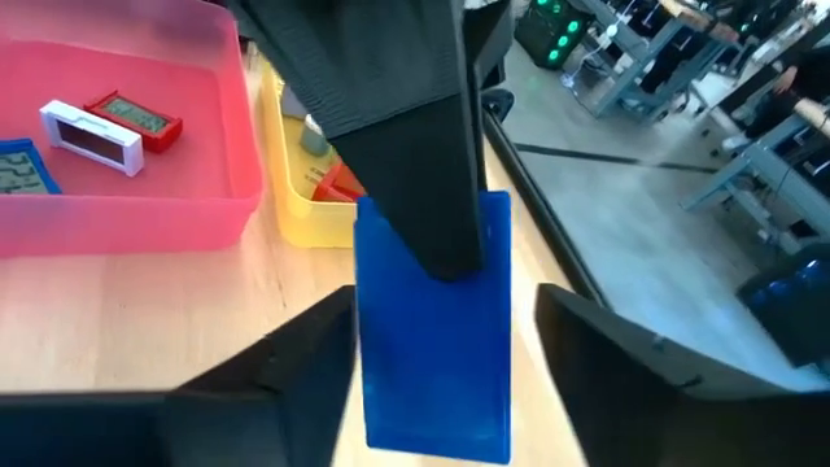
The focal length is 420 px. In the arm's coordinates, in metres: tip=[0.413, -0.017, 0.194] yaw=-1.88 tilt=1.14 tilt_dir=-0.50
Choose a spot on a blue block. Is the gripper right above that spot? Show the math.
Blue block: pixel (435, 350)
Spot straight below the gripper: (453, 304)
Offset right in the image ≈ -0.007 m
Offset up in the image ≈ -0.016 m
Image right, in the arm's axes = (cos(yaw), sin(yaw)) = (cos(-1.88), sin(-1.88)) = (-0.304, -0.953)
Image up, in the arm's axes = (-sin(yaw), cos(yaw)) = (0.953, -0.304)
Move = offset right · image right + offset up · image up = -0.007 · (-0.304, -0.953) + (-0.016) · (0.953, -0.304) = (-0.013, 0.012) m
Target = tip + move = (0.413, -0.017) + (-0.013, 0.012) = (0.400, -0.005) m
Length of the move = √((-0.013)² + 0.012²) = 0.018 m
Lined up (within 0.02 m)? 0.018 < 0.02, so yes
